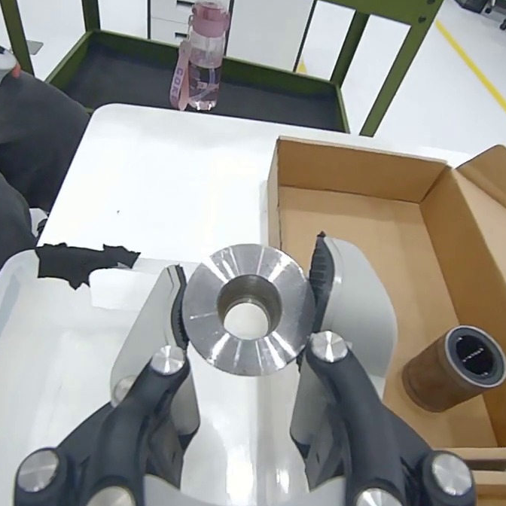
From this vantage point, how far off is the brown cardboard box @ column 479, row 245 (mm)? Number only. 366
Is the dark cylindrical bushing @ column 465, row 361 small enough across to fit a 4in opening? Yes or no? yes
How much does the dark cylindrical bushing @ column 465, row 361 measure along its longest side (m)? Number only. 0.086
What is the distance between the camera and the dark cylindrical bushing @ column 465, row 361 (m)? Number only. 0.293
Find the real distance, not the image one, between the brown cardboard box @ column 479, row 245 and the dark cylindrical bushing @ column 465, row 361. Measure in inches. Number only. 5.4
